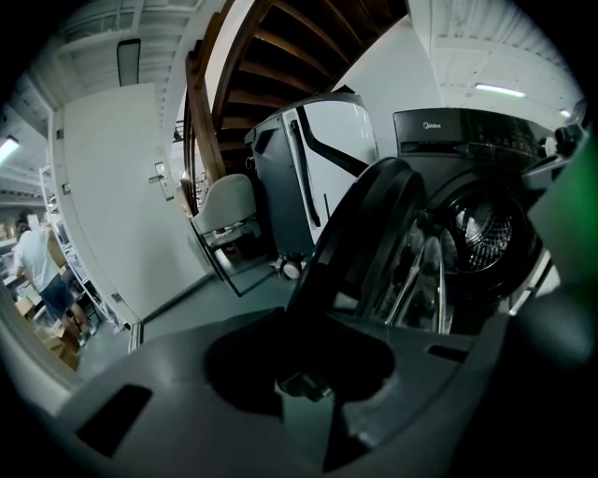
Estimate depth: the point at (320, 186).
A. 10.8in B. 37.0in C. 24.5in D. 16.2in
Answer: C
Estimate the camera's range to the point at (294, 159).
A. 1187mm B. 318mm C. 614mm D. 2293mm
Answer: C
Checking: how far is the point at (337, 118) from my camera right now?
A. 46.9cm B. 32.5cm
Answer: A
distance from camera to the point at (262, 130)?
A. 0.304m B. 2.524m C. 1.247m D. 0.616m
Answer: D
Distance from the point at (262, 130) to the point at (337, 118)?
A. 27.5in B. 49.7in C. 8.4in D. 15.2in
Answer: D
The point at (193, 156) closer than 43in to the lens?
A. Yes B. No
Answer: B
